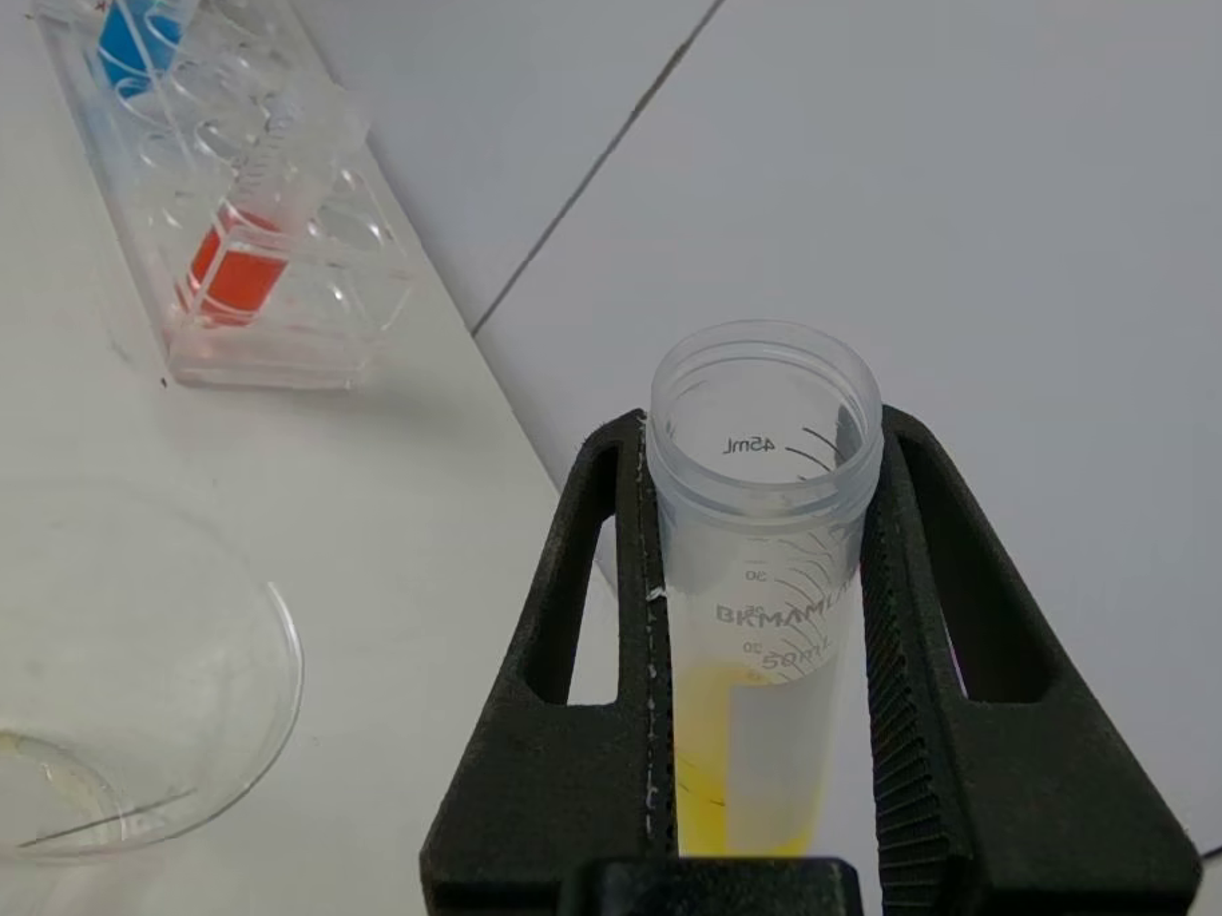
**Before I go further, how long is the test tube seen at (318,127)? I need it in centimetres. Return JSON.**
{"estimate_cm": 10.1}

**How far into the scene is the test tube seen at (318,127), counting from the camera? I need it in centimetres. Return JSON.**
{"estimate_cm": 30.7}

